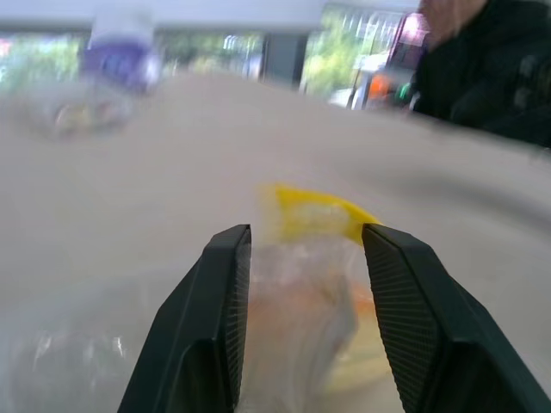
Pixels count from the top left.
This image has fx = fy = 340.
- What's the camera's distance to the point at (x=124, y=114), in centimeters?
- Approximately 41.8 cm.
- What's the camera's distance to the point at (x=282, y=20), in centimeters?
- Approximately 104.9 cm.
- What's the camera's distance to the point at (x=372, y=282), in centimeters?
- Approximately 9.6 cm.
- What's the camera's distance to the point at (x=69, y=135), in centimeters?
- Approximately 37.3 cm.
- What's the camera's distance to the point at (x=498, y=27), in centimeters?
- Approximately 83.3 cm.
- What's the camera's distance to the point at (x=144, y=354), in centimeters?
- Approximately 6.1 cm.
